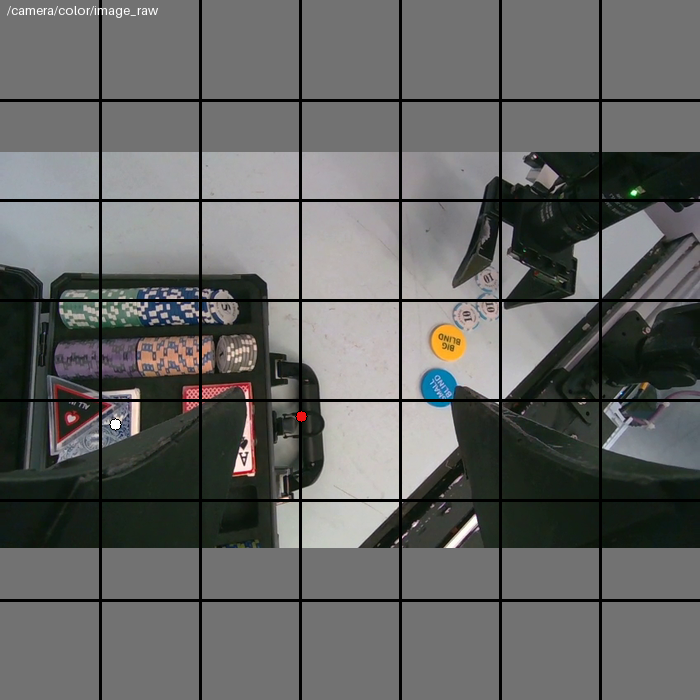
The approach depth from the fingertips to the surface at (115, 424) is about 7.7 cm.
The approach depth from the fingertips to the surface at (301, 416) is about 12.0 cm.
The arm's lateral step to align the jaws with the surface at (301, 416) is 5.5 cm to the left.
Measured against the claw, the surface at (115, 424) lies left.
